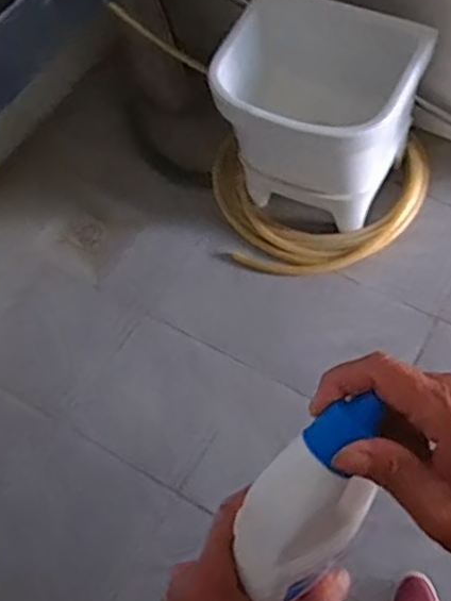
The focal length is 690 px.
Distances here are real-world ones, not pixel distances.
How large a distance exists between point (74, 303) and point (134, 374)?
24.3 cm

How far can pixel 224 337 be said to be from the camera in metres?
1.692

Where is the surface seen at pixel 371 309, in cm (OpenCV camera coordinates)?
(36.7, 2.1, 169.1)

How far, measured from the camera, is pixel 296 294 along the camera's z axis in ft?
5.675

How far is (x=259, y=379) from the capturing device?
1639mm

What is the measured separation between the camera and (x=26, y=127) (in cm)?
186.7

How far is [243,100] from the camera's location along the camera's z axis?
1.458 meters

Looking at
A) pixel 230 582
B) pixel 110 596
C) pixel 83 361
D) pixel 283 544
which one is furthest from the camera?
pixel 83 361

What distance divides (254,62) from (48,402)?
0.909 metres

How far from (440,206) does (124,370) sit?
91.1cm

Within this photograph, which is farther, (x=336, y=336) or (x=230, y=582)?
(x=336, y=336)

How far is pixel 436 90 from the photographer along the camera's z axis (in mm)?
1781

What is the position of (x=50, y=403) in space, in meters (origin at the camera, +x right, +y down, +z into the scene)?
(-0.394, 0.234, 1.657)

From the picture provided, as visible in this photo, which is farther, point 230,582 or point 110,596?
point 110,596

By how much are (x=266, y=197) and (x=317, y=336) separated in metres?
0.404

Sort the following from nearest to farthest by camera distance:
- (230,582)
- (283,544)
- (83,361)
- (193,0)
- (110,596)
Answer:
(283,544) < (230,582) < (110,596) < (83,361) < (193,0)

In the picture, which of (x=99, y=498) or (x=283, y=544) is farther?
(x=99, y=498)

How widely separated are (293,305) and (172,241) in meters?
0.361

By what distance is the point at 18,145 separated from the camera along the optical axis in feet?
6.213

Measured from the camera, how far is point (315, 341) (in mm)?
1667

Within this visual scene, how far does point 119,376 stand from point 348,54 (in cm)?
90.6

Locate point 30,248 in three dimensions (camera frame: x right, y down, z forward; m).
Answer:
(-0.524, -0.146, 1.949)

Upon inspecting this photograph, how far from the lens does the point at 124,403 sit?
1618mm
